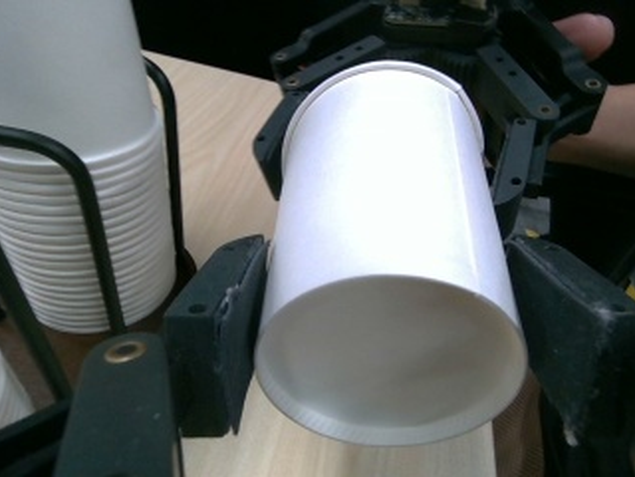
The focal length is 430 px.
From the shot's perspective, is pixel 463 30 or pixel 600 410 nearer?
pixel 600 410

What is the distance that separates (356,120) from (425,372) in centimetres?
6.0

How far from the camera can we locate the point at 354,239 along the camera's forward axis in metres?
0.073

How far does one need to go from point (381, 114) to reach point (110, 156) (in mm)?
117

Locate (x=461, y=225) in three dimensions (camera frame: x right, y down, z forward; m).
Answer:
(0.026, -0.002, 0.076)

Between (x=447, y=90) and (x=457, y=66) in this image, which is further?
(x=457, y=66)

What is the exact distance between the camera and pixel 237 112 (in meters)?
0.456

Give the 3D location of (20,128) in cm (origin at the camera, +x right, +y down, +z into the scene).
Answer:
(-10.2, -3.8, 15.5)

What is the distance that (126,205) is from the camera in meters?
0.189

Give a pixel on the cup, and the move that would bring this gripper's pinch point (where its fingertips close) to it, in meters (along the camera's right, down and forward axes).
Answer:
[391,299], offset (-0.005, 0.002, -0.044)

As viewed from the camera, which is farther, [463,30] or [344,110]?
[463,30]

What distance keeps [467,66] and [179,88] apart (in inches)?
15.16

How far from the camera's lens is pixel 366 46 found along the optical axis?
0.597ft

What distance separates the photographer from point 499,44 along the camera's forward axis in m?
0.174

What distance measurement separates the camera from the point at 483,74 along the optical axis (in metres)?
0.167

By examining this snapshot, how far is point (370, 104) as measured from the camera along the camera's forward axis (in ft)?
0.354

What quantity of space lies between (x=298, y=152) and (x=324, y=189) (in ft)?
0.090

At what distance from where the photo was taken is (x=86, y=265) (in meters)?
0.195
